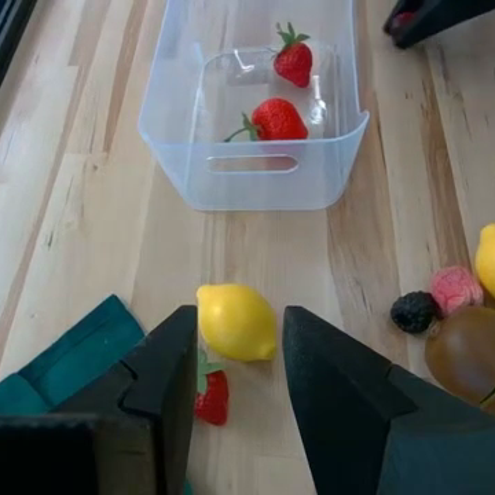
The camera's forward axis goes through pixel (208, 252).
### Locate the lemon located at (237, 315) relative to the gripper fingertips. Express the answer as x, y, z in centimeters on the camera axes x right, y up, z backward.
(0.7, -1.8, -15.2)

